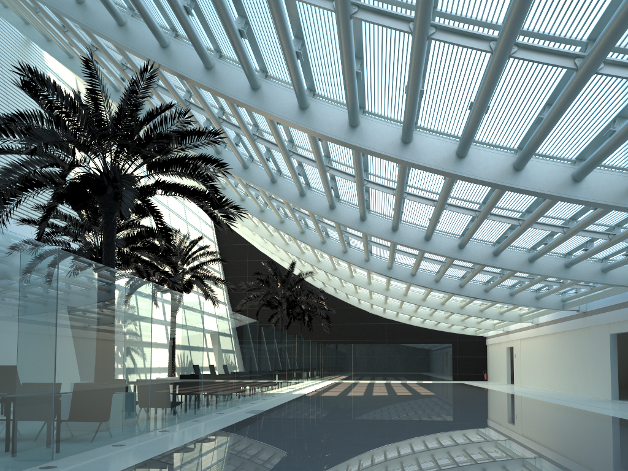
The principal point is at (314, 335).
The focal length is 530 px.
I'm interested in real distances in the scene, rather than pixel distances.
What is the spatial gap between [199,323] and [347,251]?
34.8 feet

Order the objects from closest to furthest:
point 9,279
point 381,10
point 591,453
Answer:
1. point 9,279
2. point 381,10
3. point 591,453

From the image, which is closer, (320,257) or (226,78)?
(226,78)

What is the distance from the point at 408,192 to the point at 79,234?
33.8 ft

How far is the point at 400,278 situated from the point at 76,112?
1385cm

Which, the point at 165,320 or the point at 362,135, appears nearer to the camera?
the point at 362,135

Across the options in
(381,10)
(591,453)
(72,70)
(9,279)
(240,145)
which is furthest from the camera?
(72,70)

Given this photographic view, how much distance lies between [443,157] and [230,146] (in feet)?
23.1

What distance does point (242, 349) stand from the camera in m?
15.9

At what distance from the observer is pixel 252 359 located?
678 inches

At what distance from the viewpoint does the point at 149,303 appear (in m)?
9.41

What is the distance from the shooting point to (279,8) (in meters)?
6.76

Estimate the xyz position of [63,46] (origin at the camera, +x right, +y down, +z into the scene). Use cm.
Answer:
(-754, -867, 1610)

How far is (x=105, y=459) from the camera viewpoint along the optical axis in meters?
6.83

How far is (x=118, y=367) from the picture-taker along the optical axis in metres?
8.26

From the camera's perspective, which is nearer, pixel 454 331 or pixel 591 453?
pixel 591 453

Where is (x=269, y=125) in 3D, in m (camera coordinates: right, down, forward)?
(-0.91, -4.30, 10.96)

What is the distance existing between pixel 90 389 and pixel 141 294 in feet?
7.20

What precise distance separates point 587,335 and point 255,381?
41.6ft

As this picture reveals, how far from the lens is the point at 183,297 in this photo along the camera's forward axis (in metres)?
11.1

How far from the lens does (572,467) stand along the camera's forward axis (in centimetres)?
654

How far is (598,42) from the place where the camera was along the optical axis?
5.46 meters

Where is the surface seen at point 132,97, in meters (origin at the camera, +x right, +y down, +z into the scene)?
(-3.16, -4.13, 9.28)
